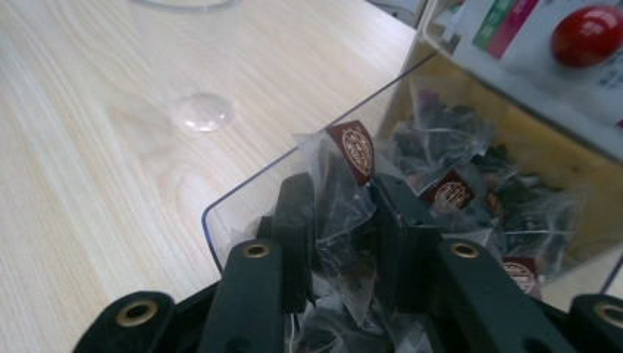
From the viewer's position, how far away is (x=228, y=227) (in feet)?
0.449

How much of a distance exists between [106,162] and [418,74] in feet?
0.653

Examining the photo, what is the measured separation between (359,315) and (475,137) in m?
0.118

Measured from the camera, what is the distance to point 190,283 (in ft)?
0.549

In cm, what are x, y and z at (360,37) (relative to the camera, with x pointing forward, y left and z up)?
(36.7, -5.7, 16.0)

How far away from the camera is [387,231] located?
8.4 centimetres

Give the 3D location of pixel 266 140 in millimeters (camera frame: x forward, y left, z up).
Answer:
(240, 33, 27)

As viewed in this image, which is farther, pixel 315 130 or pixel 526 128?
pixel 315 130

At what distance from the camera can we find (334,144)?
97mm

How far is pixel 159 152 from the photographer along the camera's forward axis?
218mm

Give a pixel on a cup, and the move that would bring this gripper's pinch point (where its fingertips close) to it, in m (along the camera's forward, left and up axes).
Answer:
[193, 66], offset (0.079, 0.080, 0.072)

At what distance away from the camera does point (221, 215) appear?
5.16 inches

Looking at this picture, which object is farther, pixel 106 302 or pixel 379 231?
pixel 106 302

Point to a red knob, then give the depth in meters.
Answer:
(585,34), 0.093 meters

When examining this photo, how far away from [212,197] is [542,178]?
18.4cm

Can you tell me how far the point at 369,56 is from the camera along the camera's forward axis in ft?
1.126

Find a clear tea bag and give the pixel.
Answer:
[338, 183]

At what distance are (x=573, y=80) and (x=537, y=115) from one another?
1.8 cm

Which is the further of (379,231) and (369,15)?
(369,15)

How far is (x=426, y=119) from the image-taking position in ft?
0.544
